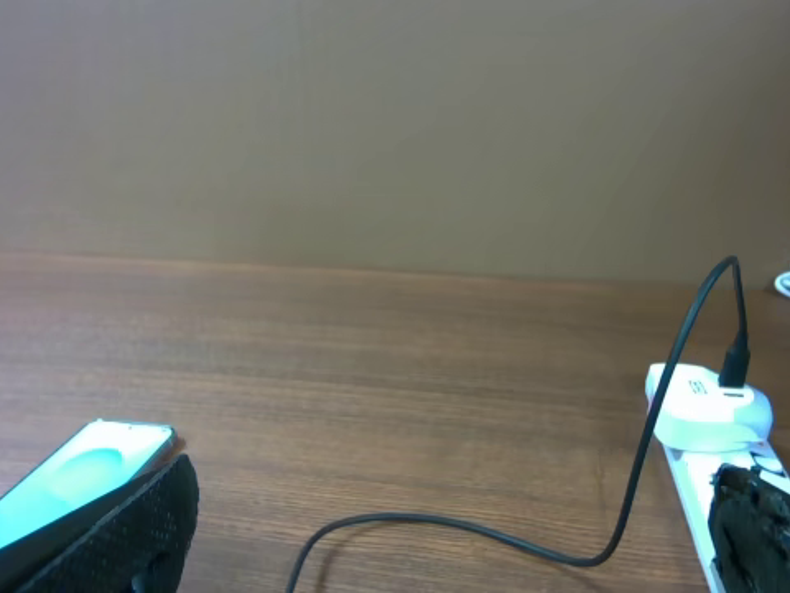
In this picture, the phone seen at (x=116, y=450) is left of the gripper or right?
From what I can see, left.
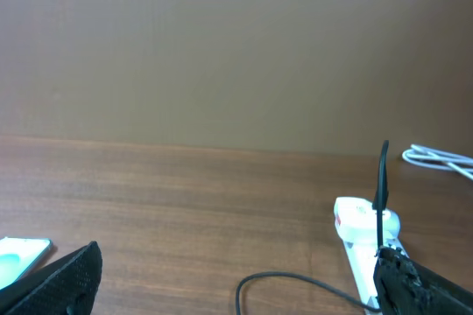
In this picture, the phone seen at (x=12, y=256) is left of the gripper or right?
From what I can see, left.
